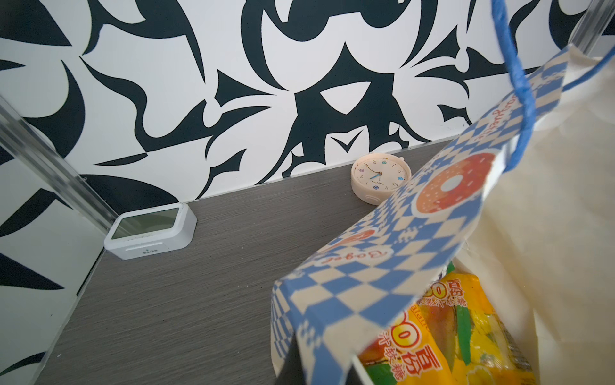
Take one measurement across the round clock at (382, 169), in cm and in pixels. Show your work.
True size ~ 13.5 cm
Opposite edges: (354, 194), (398, 156)
Size in pixels = sqrt((398 - 354)**2 + (194 - 156)**2) = 58 px
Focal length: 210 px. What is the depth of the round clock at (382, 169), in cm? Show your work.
Distance = focal length * true size / size in pixels = 210 * 13.5 / 58 = 48.9 cm
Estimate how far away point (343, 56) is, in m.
0.441
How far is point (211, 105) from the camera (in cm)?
43.3
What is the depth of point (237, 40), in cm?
38.2
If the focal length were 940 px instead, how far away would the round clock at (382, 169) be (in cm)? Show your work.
Distance = focal length * true size / size in pixels = 940 * 13.5 / 58 = 218.8 cm
